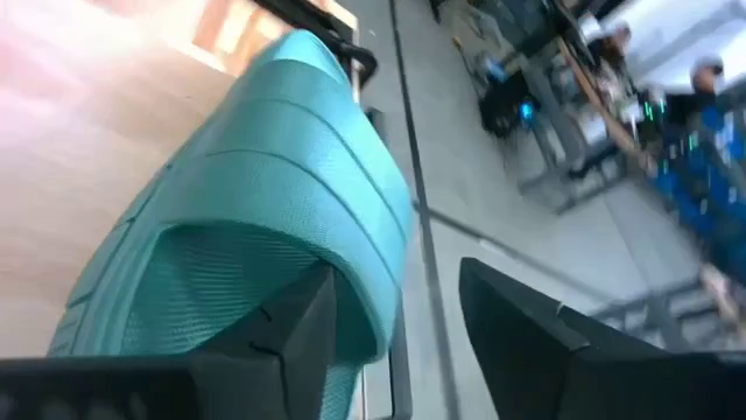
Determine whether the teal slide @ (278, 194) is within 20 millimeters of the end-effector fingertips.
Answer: No
